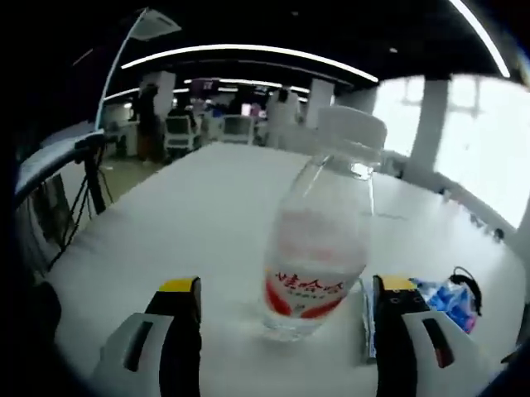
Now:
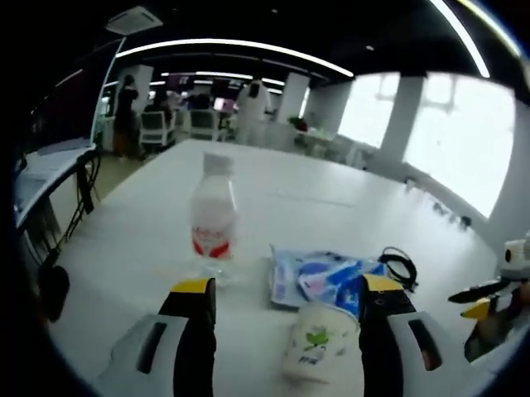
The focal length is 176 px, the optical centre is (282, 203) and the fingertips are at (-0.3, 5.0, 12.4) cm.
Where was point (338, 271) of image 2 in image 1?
[429, 299]
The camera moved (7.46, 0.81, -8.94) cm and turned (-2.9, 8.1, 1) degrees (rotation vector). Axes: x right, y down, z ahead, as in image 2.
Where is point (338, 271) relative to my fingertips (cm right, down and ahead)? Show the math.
In image 1: (429, 299)
Lens distortion: too large to triangulate
Depth ~ 25.8 cm
Right of the camera ~ 9.0 cm
Down from the camera ~ 11.0 cm
Offset = (right, down, depth) - fingertips = (9.0, 11.0, 25.8) - (-0.3, 5.0, 12.4) = (9.3, 6.0, 13.4) cm
Between the fingers? no
